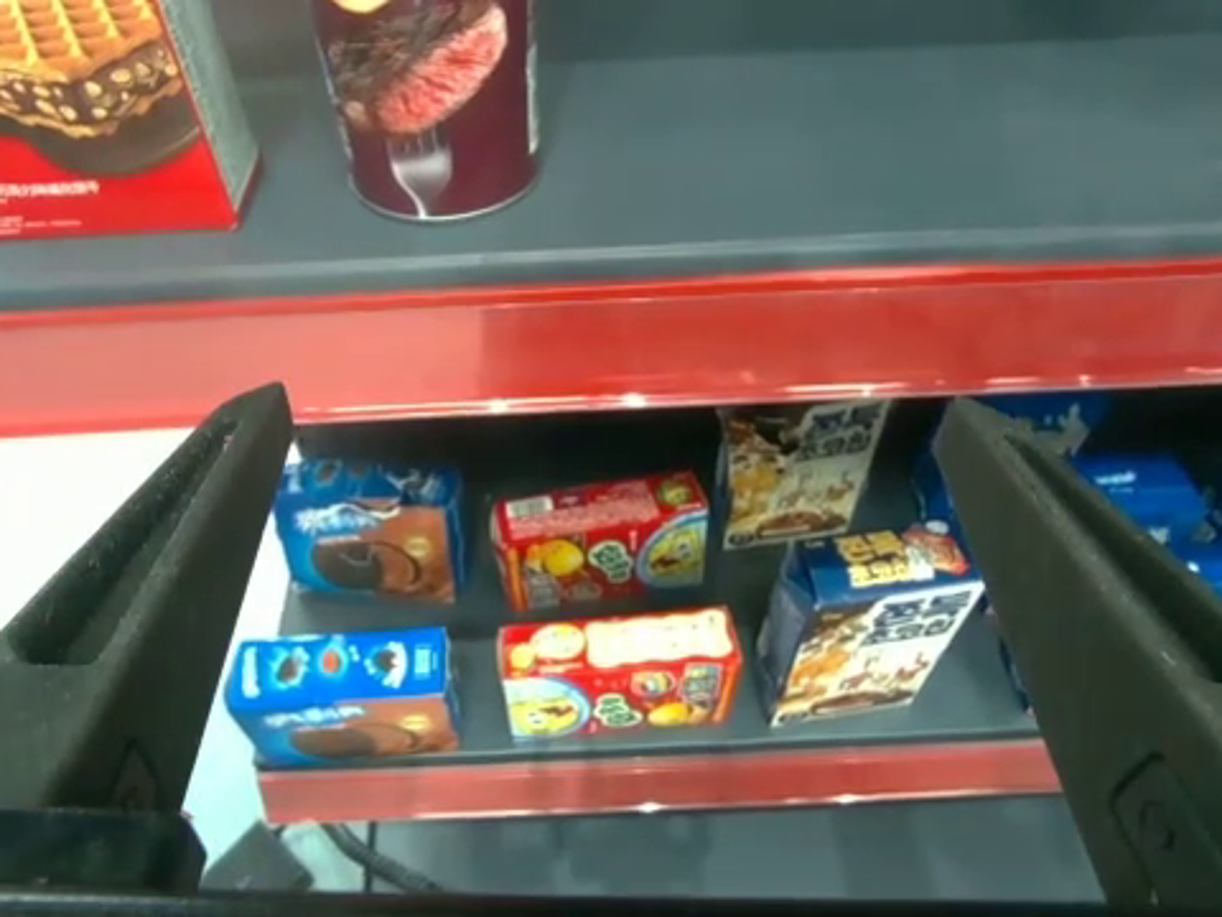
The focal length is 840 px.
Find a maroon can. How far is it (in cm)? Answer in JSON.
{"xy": [426, 59], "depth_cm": 22.7}
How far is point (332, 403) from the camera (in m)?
0.258
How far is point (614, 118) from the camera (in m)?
0.298
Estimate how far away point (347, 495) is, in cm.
54.5
